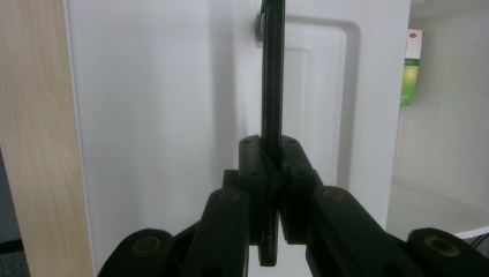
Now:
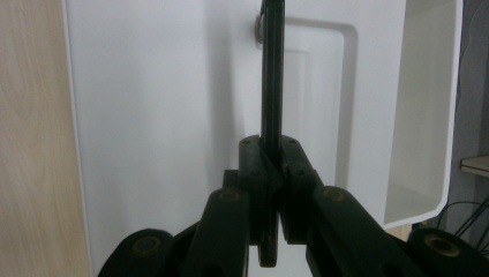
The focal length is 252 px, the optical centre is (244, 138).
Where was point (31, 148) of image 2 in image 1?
[73, 141]
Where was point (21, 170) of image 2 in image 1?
[63, 163]
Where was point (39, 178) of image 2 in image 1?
[80, 171]
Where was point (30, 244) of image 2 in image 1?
[72, 235]
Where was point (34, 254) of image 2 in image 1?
[75, 245]
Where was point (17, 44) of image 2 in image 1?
[62, 36]
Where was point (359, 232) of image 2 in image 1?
on the gripper
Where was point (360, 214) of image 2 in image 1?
on the gripper
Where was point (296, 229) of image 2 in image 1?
on the gripper
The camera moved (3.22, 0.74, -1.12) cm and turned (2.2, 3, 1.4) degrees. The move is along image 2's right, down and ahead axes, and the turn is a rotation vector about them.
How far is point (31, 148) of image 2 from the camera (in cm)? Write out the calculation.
Match in image 1: (73, 141)
Lens distortion: small
Without the rotation = (73, 141) rotated by (-2.2, -3, -1.4) degrees = (53, 156)
Shift in x = 53 − 31 = 22 px
Pixels from centre = 53 − 244 = -191 px
Depth = (focal length × move right − pixels from centre × move ahead) / shift = (252 × 3.22 − (-191) × (-1.12)) / 22 = (811.44 − 213.92) / 22 = 597.52 / 22 = 27.2 cm
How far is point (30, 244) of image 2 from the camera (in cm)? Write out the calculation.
Match in image 1: (72, 235)
Lens distortion: small
Without the rotation = (72, 235) rotated by (-2.2, -3, -1.4) degrees = (52, 255)
Shift in x = 52 − 30 = 22 px
Pixels from centre = 52 − 244 = -192 px
Depth = (focal length × move right − pixels from centre × move ahead) / shift = (252 × 3.22 − (-192) × (-1.12)) / 22 = (811.44 − 215.04) / 22 = 596.4 / 22 = 27.1 cm
